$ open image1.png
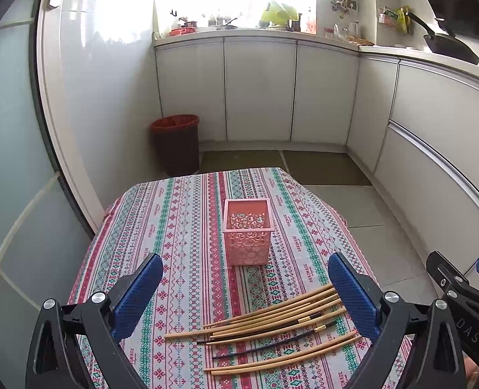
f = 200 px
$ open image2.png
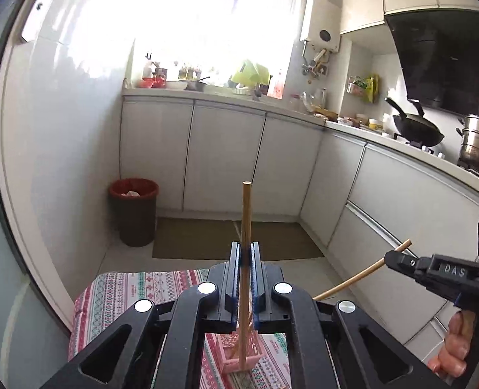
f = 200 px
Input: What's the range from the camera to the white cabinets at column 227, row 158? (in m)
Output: ~1.172 m
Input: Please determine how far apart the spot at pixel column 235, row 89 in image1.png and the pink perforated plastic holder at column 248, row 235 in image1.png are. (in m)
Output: ~1.025 m
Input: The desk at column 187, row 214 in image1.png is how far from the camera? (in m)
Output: ~0.485 m
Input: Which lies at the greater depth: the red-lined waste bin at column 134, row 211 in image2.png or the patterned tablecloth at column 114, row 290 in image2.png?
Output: the red-lined waste bin
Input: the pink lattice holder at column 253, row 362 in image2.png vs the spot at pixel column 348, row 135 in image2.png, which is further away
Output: the spot at pixel column 348, row 135 in image2.png
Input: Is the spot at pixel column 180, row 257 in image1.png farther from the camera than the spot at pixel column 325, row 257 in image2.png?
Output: no
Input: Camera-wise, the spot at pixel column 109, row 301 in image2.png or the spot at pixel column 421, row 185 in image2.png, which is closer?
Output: the spot at pixel column 109, row 301 in image2.png
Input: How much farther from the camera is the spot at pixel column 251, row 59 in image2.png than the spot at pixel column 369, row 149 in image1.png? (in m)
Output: 0.220 m
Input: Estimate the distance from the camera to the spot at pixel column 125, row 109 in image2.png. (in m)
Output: ~0.927 m
